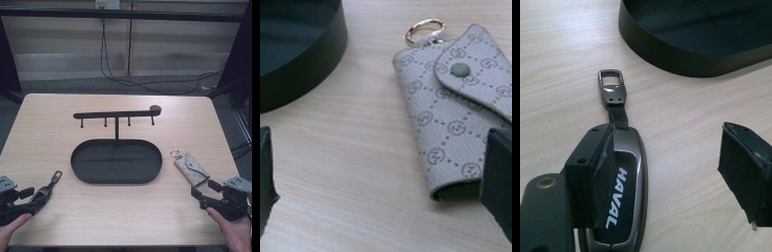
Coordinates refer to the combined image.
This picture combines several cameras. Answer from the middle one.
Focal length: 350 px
<question>Measured from the camera, is the surface at 412,11 farther than the key pouch at pixel 473,109?</question>
<answer>Yep</answer>
<question>What depth does the camera see the surface at 283,194 at, in centimeters? Tell me briefly.</question>
<answer>18.7 centimeters, roughly.</answer>
<question>Please identify which of the surface at 377,117 and the surface at 330,202 is nearest the camera. Tell me briefly.</question>
<answer>It's the surface at 330,202.</answer>
<question>What distance separates the key pouch at pixel 473,109 from the surface at 283,194, in centimeters? Tell me briefly.</question>
<answer>About 11.0 centimeters, straight-line.</answer>
<question>Judging from the image, how far is the surface at 412,11 from the surface at 314,8, in centimeters? Tell me briefly.</question>
<answer>approx 8.5 centimeters</answer>
